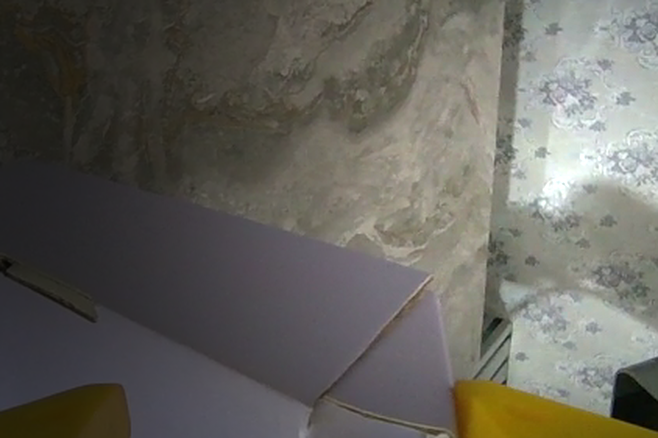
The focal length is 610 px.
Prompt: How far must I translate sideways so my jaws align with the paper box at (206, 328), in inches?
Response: 0.5 inches to the left

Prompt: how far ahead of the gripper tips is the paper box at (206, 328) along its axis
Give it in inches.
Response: 0.7 inches

